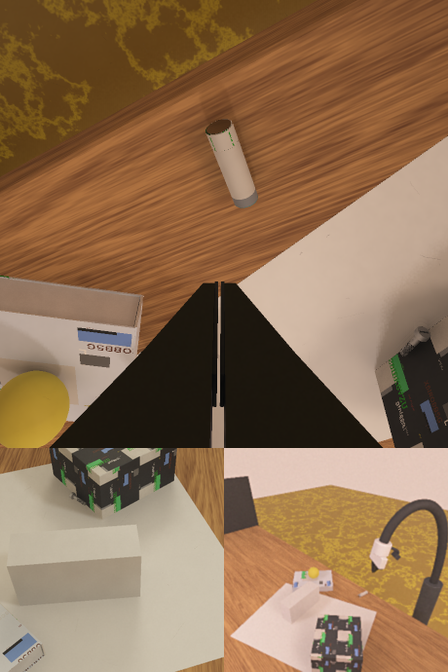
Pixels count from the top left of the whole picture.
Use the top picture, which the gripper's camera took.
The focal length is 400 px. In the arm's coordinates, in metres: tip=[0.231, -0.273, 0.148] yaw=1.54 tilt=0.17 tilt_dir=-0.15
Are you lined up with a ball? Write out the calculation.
Ball: pixel (29, 410)
Spot straight below the gripper: (226, 89)
Error right in the picture ~ -0.137 m
Error up in the picture ~ -0.217 m
Picture right, in the arm's axes = (cos(yaw), sin(yaw)) = (cos(1.54), sin(1.54)) = (0.031, 1.000)
Picture up, in the arm's axes = (-sin(yaw), cos(yaw)) = (-1.000, 0.031)
Move = error right * picture right + error up * picture up = -0.137 * (0.031, 1.000) + (-0.217) * (-1.000, 0.031) = (0.213, -0.144) m
Target = tip + move = (0.231, -0.273) + (0.213, -0.144) = (0.444, -0.417) m
Length of the move = sqrt(0.213**2 + (-0.144)**2) = 0.257 m
Lined up (within 0.02 m)? 0.257 >= 0.02, so no
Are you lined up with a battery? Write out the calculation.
Battery: pixel (232, 161)
Spot straight below the gripper: (226, 89)
Error right in the picture ~ 0.004 m
Error up in the picture ~ -0.032 m
Picture right, in the arm's axes = (cos(yaw), sin(yaw)) = (cos(1.54), sin(1.54)) = (0.031, 1.000)
Picture up, in the arm's axes = (-sin(yaw), cos(yaw)) = (-1.000, 0.031)
Move = error right * picture right + error up * picture up = 0.004 * (0.031, 1.000) + (-0.032) * (-1.000, 0.031) = (0.032, 0.003) m
Target = tip + move = (0.231, -0.273) + (0.032, 0.003) = (0.263, -0.270) m
Length of the move = sqrt(0.032**2 + 0.003**2) = 0.032 m
Lined up (within 0.02 m)? 0.032 >= 0.02, so no
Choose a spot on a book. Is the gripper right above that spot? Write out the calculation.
Book: pixel (46, 333)
Spot straight below the gripper: (226, 89)
Error right in the picture ~ -0.128 m
Error up in the picture ~ -0.177 m
Picture right, in the arm's axes = (cos(yaw), sin(yaw)) = (cos(1.54), sin(1.54)) = (0.031, 1.000)
Picture up, in the arm's axes = (-sin(yaw), cos(yaw)) = (-1.000, 0.031)
Move = error right * picture right + error up * picture up = -0.128 * (0.031, 1.000) + (-0.177) * (-1.000, 0.031) = (0.173, -0.133) m
Target = tip + move = (0.231, -0.273) + (0.173, -0.133) = (0.404, -0.406) m
Length of the move = sqrt(0.173**2 + (-0.133)**2) = 0.218 m
Lined up (within 0.02 m)? 0.218 >= 0.02, so no
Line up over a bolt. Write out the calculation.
Bolt: pixel (418, 337)
Spot straight below the gripper: (226, 89)
Error right in the picture ~ 0.156 m
Error up in the picture ~ -0.199 m
Picture right, in the arm's axes = (cos(yaw), sin(yaw)) = (cos(1.54), sin(1.54)) = (0.031, 1.000)
Picture up, in the arm's axes = (-sin(yaw), cos(yaw)) = (-1.000, 0.031)
Move = error right * picture right + error up * picture up = 0.156 * (0.031, 1.000) + (-0.199) * (-1.000, 0.031) = (0.204, 0.150) m
Target = tip + move = (0.231, -0.273) + (0.204, 0.150) = (0.435, -0.123) m
Length of the move = sqrt(0.204**2 + 0.150**2) = 0.253 m
Lined up before moving (within 0.02 m)? 0.253 >= 0.02, so no
